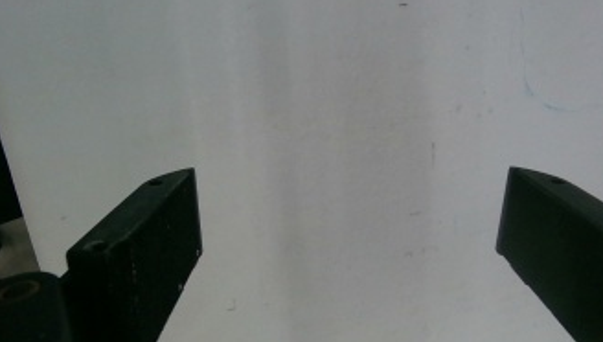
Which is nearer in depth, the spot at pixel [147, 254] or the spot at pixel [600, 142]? spot at pixel [147, 254]
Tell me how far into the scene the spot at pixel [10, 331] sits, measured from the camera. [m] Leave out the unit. 0.057
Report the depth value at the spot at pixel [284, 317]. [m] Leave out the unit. 0.256
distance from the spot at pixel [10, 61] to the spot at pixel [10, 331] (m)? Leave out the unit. 0.197
